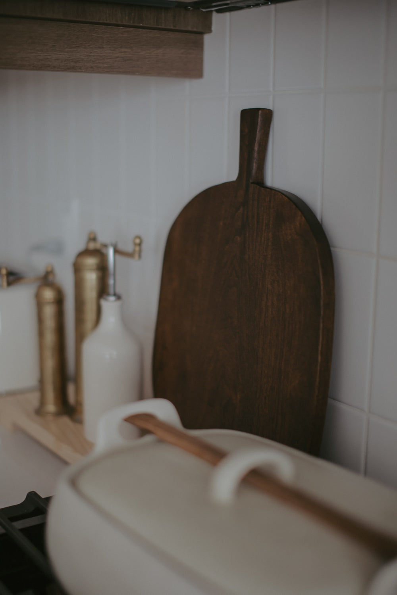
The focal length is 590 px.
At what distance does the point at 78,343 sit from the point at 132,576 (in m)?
0.69

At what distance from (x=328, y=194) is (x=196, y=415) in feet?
1.22

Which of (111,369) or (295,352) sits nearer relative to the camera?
(295,352)

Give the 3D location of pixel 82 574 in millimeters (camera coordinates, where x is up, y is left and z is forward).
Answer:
(-206, 86, 440)

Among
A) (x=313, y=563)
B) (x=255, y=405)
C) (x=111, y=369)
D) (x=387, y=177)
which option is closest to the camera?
(x=313, y=563)

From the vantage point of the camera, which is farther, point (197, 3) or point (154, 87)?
point (154, 87)

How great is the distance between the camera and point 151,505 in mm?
441

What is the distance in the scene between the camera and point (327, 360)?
2.30 ft

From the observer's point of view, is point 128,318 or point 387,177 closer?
point 387,177

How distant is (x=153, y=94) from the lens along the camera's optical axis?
3.32 feet

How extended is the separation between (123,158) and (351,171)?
1.77ft

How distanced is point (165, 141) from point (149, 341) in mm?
362

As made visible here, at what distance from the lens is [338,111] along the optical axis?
693 millimetres

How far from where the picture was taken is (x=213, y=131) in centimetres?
89

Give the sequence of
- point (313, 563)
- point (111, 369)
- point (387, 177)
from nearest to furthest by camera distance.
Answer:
point (313, 563)
point (387, 177)
point (111, 369)

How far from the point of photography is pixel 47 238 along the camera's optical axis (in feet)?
4.71

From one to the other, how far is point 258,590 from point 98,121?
993mm

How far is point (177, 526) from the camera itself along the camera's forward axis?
0.42m

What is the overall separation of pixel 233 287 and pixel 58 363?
0.46 m

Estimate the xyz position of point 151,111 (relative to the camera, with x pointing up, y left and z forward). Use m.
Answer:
(0.32, 0.08, 1.02)

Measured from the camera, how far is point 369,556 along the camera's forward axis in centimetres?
39

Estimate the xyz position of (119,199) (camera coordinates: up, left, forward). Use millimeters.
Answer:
(188, 151, 1138)

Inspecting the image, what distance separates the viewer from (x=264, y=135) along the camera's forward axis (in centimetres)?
77
